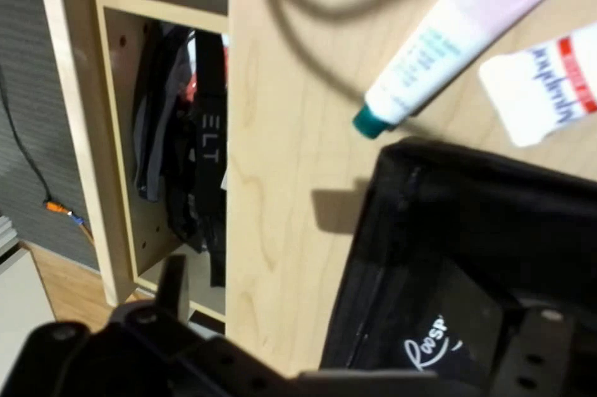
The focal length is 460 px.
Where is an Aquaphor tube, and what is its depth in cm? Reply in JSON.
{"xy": [562, 82], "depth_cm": 12.7}
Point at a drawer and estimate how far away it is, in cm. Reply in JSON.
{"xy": [101, 158], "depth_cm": 43.7}
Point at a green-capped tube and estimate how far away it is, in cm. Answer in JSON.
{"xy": [414, 76], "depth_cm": 14.5}
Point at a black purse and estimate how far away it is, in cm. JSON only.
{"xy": [455, 240], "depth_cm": 16.3}
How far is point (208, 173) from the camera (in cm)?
48.4
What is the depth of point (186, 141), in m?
0.46
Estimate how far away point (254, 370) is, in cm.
8.9
